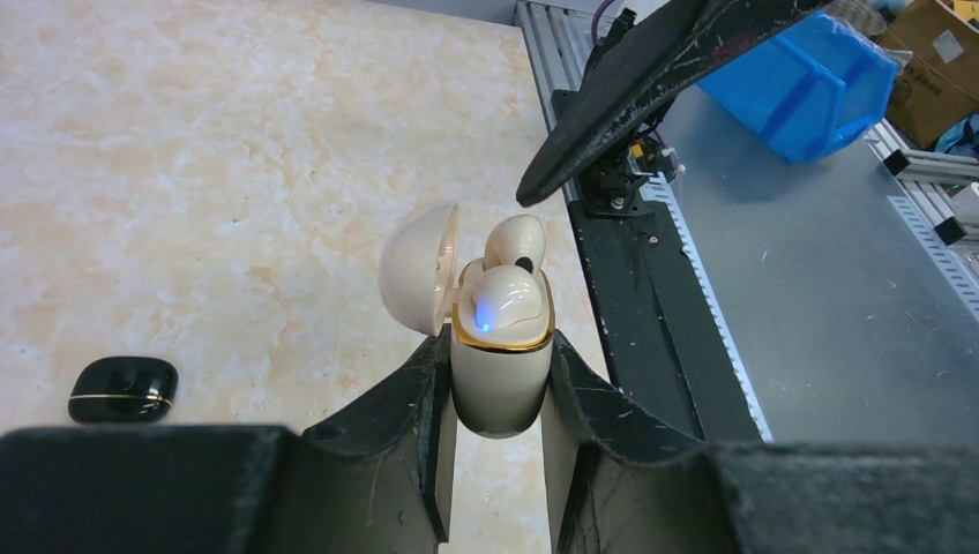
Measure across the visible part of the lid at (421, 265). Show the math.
True span: about 1.6 cm
Endpoints: (381, 258), (454, 271)
Span in the image = sqrt((454 - 381)^2 + (271 - 258)^2) = 74 px
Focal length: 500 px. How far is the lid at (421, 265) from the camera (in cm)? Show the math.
Depth = focal length * true span / span in the image = 500 * 1.6 / 74 = 10.8 cm
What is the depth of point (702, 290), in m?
0.484
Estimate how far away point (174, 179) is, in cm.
41.7
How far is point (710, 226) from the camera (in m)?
0.544
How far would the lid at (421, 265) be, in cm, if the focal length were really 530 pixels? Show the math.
Depth = focal length * true span / span in the image = 530 * 1.6 / 74 = 11.5 cm
